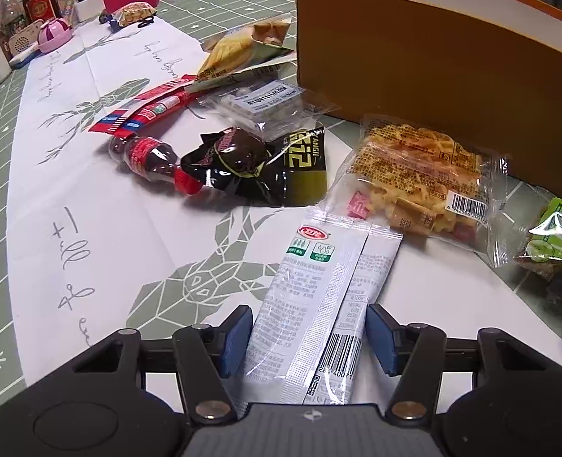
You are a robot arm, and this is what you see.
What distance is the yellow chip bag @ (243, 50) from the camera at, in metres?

Estimated at 0.271m.

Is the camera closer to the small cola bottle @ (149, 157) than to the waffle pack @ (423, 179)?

no

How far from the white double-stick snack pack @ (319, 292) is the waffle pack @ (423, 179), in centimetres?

Estimated: 9.7cm.

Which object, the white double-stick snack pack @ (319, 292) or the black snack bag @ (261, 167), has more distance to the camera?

The farther one is the black snack bag.

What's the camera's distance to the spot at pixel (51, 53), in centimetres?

Its depth is about 54.2cm.

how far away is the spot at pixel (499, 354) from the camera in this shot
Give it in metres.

The depth is 0.075m.

